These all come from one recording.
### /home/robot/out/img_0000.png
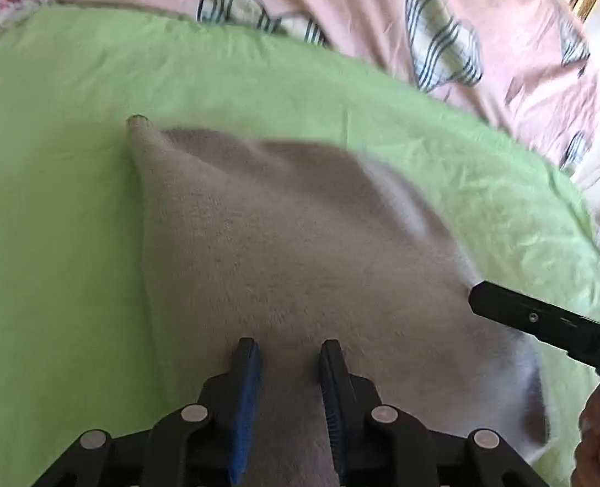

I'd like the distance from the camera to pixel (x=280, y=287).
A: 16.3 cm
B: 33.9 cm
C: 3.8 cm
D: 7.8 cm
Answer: A: 16.3 cm
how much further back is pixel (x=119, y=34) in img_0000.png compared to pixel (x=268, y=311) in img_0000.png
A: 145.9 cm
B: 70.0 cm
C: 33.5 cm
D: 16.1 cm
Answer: D: 16.1 cm
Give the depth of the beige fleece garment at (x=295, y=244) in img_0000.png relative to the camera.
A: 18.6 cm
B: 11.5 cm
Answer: A: 18.6 cm
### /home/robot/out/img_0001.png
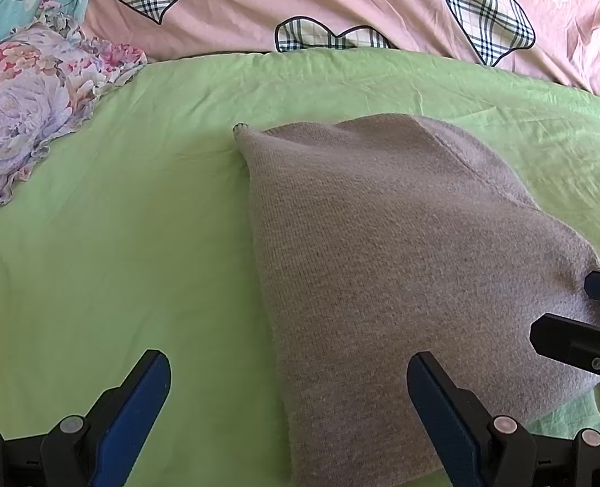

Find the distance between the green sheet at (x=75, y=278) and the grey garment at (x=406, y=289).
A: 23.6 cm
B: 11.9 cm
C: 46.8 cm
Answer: A: 23.6 cm
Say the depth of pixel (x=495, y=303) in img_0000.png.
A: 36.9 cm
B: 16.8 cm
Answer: B: 16.8 cm
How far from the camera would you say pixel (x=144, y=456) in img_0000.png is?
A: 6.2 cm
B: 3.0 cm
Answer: A: 6.2 cm
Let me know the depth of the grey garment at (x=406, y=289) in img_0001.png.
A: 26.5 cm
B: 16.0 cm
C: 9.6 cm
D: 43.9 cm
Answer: B: 16.0 cm
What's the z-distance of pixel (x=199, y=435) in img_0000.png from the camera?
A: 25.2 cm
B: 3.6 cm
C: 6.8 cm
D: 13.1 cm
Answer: C: 6.8 cm
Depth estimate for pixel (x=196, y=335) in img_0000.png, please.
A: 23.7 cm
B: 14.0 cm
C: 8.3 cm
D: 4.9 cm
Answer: B: 14.0 cm
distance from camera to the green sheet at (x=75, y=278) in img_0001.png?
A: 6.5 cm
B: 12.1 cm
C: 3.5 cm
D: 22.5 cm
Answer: D: 22.5 cm
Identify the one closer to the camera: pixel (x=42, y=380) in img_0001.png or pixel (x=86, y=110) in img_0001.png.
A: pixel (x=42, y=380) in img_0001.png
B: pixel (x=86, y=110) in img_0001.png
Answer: A: pixel (x=42, y=380) in img_0001.png
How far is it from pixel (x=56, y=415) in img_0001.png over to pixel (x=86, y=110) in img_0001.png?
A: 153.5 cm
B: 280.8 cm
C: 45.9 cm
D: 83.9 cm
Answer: C: 45.9 cm
